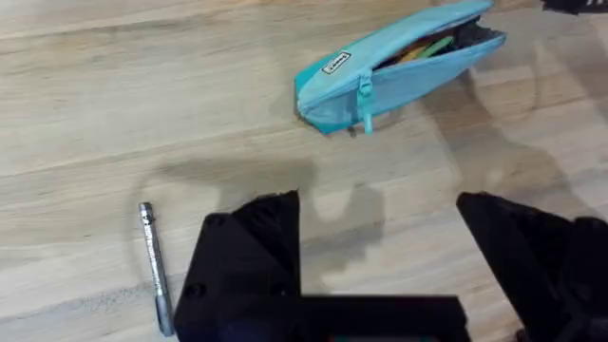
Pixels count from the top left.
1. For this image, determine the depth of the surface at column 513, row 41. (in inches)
18.0
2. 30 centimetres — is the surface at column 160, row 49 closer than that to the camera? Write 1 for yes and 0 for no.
0
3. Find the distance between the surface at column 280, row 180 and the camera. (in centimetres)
39.7
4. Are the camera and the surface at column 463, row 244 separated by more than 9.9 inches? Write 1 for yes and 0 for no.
1
